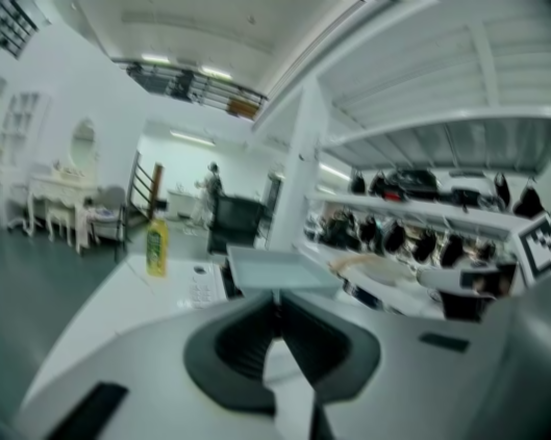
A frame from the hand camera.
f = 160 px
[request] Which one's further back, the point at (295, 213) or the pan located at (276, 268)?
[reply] Looking at the point at (295, 213) and the pan located at (276, 268), the one further back is the point at (295, 213).
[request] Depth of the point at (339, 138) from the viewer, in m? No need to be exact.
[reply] Relative to the camera, the point at (339, 138) sits at a depth of 1.0 m.
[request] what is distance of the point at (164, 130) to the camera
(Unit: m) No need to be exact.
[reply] In this image, the depth of the point at (164, 130) is roughly 3.2 m.
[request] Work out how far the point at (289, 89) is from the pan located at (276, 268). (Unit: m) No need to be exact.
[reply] A string stretched from the point at (289, 89) to the pan located at (276, 268) would measure 2.4 m.
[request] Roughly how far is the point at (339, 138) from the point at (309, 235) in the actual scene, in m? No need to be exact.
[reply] The real-world distance between the point at (339, 138) and the point at (309, 235) is approximately 4.3 m.
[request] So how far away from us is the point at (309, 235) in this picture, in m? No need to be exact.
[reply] The point at (309, 235) lies at roughly 5.1 m from the camera.
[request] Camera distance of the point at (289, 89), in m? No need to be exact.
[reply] Seen from the camera, the point at (289, 89) lies at a depth of 1.8 m.
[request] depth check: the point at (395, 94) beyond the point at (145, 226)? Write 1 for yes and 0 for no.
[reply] 0
